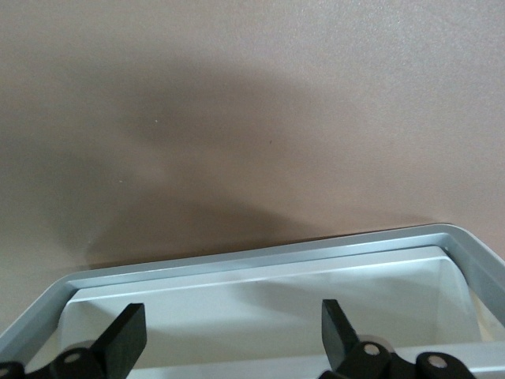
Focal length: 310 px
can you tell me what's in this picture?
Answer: a white container with a grey rim sits against a plain tan surface with soft shadows on it, and two black gripper fingers poke in from the bottom edge.
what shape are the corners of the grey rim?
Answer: the corners of the grey rim are rounded.
Along the approach axis, how far is the spot @ <260, 264> ahead of the jaws?
Answer: 0.035 meters
What's the horizontal offset of the spot @ <260, 264> from the tool tip in this view?
Answer: 0.014 meters to the right
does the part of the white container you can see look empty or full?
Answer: it looks empty
